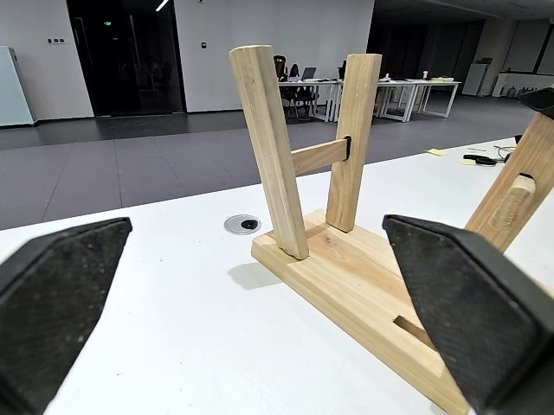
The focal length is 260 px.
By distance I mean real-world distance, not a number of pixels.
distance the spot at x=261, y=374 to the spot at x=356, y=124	260 millimeters
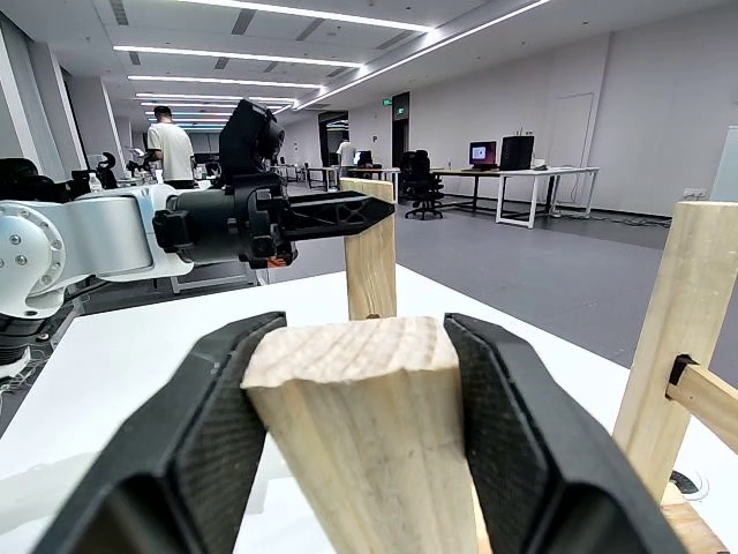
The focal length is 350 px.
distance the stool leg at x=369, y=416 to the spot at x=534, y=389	33 millimeters
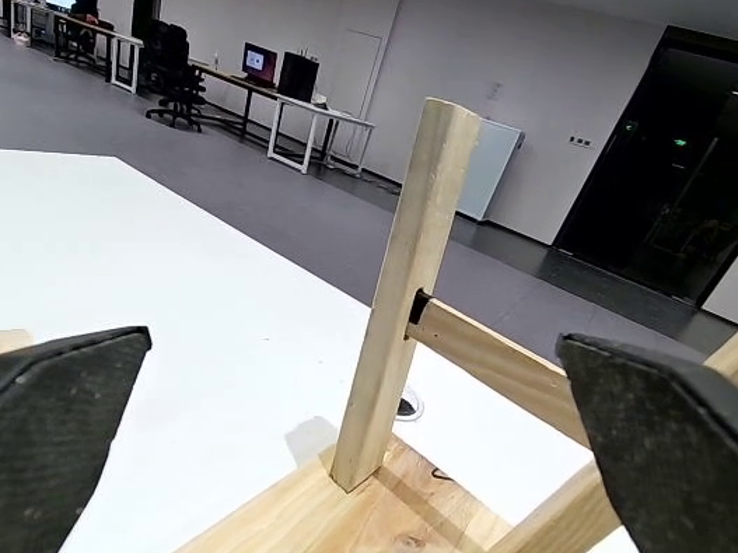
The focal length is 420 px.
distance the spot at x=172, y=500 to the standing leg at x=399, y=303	160 millimeters
